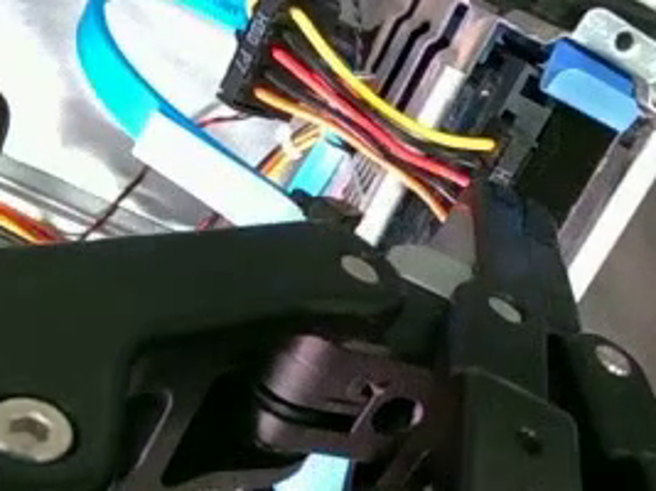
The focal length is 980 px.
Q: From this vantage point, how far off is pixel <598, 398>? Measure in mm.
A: 114 millimetres
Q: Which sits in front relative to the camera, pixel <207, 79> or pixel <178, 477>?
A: pixel <178, 477>
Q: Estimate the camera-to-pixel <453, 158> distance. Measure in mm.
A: 168 millimetres
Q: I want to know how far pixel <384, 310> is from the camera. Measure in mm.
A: 110 millimetres
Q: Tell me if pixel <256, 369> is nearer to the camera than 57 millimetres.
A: nope
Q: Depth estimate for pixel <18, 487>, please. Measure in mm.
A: 68 millimetres
